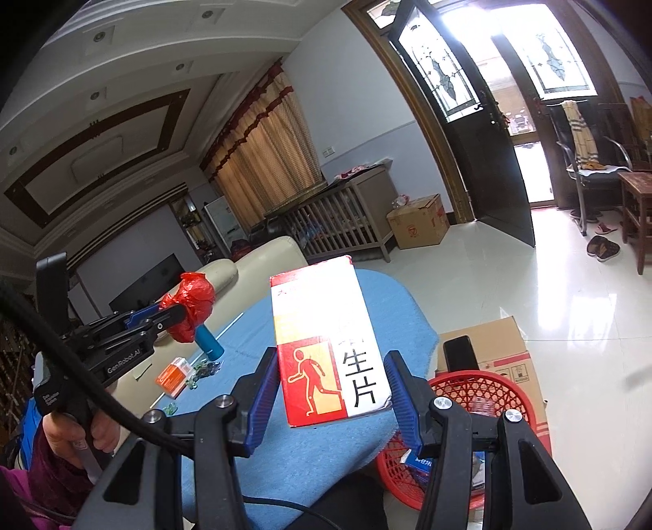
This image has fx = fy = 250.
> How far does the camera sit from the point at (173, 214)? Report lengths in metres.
Approx. 4.16 m.
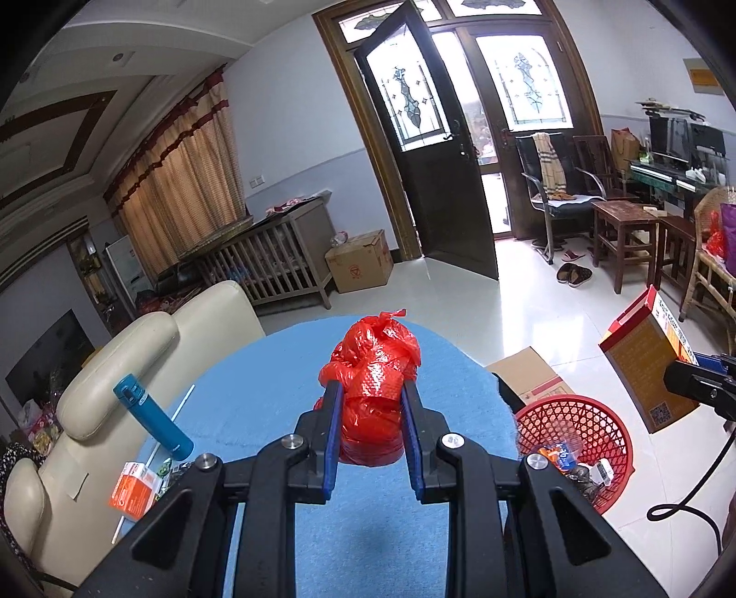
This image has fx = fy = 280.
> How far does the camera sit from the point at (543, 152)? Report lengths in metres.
Approx. 1.72 m.
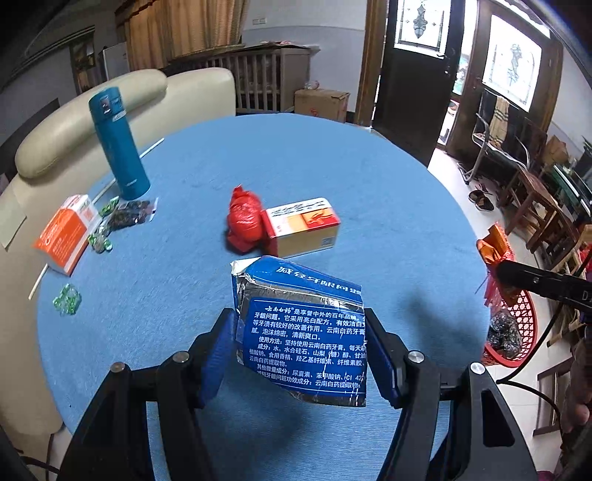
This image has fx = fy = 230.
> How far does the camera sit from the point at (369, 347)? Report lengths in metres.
Approx. 0.10 m.
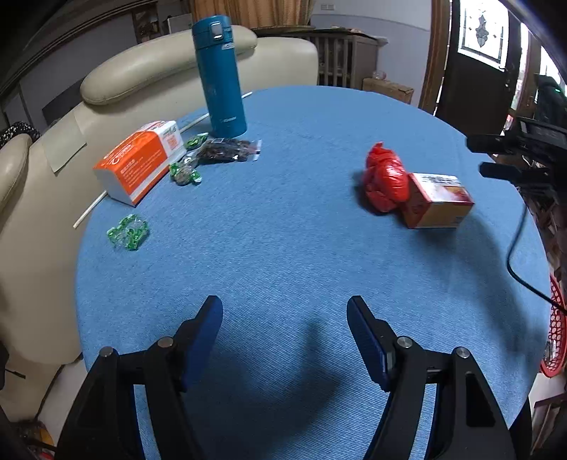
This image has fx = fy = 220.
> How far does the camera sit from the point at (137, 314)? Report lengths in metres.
Approx. 0.17 m.
